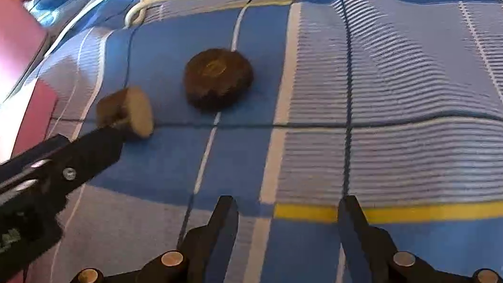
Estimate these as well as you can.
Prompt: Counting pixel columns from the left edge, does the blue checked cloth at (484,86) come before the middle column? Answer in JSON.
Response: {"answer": "no"}

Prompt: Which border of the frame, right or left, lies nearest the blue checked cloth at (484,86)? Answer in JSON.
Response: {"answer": "right"}

